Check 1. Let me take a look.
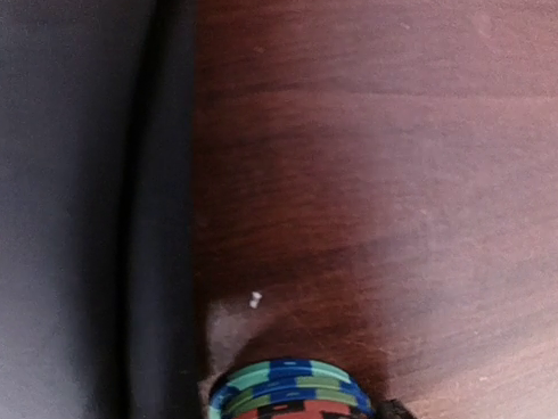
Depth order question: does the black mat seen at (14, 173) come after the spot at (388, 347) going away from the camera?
no
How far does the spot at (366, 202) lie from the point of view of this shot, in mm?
68
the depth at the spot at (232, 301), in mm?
75
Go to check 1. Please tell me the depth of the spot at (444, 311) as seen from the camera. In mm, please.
81
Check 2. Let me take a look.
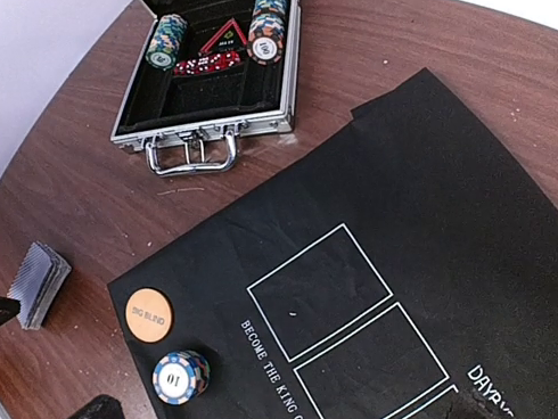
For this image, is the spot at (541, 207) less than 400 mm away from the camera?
yes
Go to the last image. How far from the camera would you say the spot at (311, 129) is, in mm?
366
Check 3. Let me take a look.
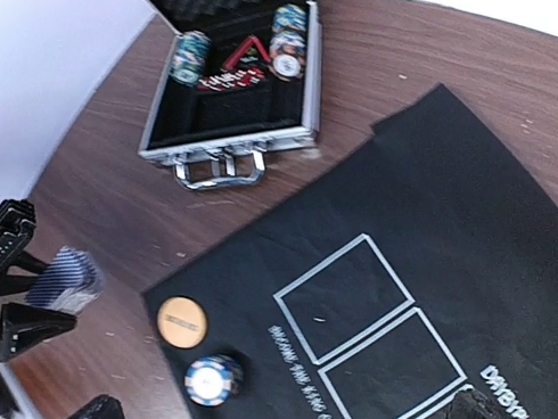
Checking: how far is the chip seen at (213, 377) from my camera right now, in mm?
303
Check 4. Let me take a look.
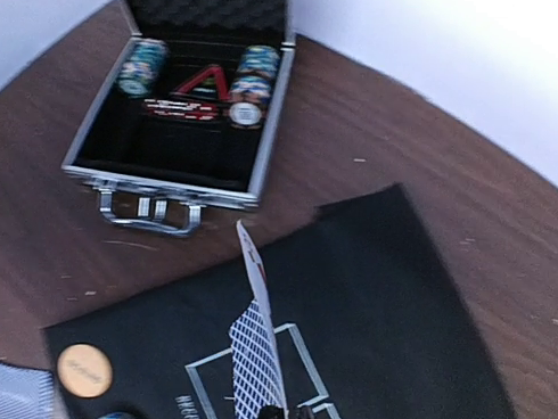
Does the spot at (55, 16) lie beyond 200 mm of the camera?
yes
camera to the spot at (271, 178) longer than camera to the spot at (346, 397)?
yes
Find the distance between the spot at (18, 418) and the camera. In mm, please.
274
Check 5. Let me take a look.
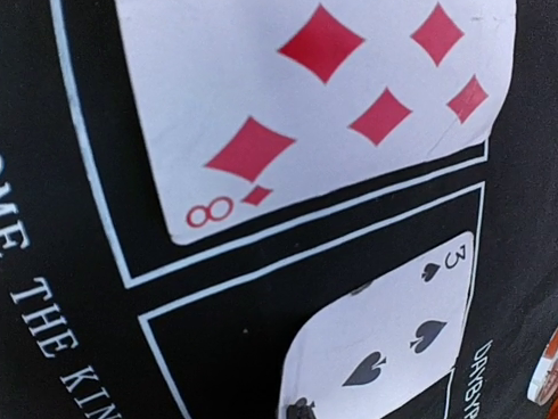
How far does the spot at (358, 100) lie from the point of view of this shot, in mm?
66
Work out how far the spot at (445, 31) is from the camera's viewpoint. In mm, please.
67
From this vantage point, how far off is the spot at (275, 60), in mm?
56
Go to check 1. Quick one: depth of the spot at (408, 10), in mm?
54
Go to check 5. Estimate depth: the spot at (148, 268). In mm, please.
63
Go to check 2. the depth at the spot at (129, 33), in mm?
551
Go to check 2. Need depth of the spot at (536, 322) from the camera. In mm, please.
236
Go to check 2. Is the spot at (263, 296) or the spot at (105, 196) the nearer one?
spot at (263, 296)
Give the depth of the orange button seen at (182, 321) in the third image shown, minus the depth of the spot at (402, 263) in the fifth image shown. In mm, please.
258
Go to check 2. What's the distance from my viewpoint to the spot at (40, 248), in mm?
382
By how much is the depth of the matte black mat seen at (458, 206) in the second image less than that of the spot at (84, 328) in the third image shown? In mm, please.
118
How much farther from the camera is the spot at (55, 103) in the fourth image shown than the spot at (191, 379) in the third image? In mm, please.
134
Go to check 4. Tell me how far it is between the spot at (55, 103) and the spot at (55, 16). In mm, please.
223
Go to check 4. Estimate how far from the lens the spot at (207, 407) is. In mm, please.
291
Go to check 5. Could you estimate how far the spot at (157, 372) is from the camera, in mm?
71
